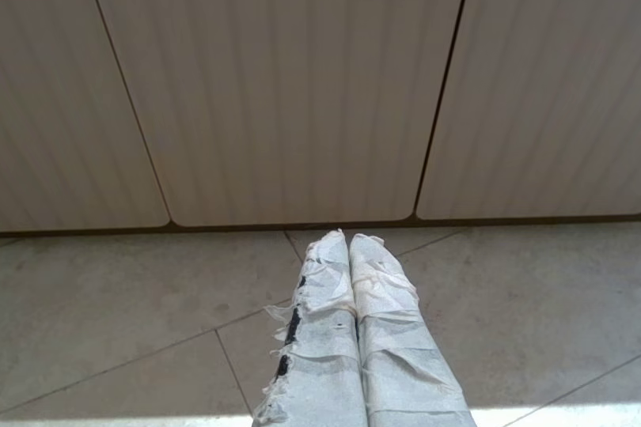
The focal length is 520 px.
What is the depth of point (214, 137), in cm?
75.8
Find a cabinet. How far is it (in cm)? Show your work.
Pixel: (288, 103)
Opposite edges: (135, 109), (434, 109)
Size in pixels = 434 − 135 = 299 px
Real size ≈ 41.8 cm
Depth = focal length × real size ÷ size in pixels = 520 × 41.8 ÷ 299 = 72.7 cm
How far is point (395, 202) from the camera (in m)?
0.890
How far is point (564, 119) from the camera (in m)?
0.749
